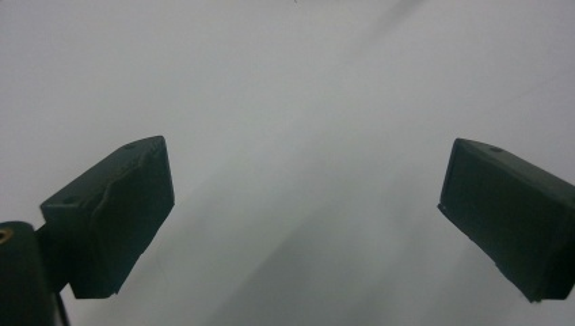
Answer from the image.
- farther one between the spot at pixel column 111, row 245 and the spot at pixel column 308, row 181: the spot at pixel column 308, row 181
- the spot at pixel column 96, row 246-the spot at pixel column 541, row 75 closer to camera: the spot at pixel column 96, row 246
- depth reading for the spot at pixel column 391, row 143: 16 centimetres
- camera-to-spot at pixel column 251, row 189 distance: 15 centimetres
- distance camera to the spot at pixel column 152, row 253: 13 centimetres
